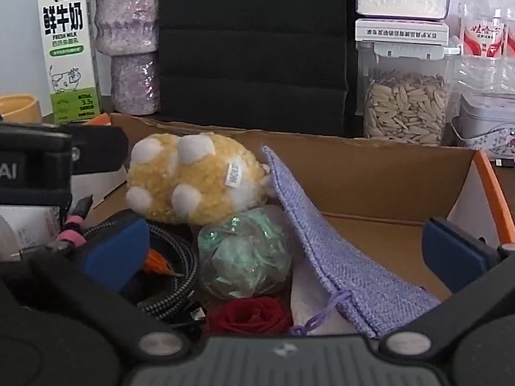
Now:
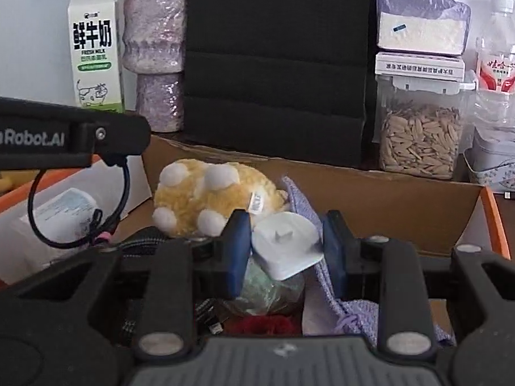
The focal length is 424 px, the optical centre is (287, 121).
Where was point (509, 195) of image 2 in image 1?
[500, 162]
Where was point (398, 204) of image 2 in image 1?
[387, 173]
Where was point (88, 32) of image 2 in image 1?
[58, 16]
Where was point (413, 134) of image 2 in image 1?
[397, 102]
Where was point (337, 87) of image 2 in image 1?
[317, 58]
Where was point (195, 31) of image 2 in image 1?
[168, 8]
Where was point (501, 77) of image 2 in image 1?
[485, 42]
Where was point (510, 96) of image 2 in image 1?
[496, 62]
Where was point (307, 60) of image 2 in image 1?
[284, 32]
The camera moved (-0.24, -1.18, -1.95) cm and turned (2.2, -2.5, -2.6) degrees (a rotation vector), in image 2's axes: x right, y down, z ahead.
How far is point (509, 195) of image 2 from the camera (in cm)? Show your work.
Same point in image 1: (500, 162)
Lens distortion: too large to triangulate
Depth by eye ≈ 43.3 cm
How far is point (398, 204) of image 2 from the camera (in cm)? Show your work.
Same point in image 1: (387, 173)
Lens distortion: small
Corrected for the turn = (387, 173) rotated by (-2.2, 2.5, 2.6) degrees = (404, 195)
Shift in y = 195 − 204 = -9 px, too small to triangulate
Depth by eye ≈ 33.0 cm
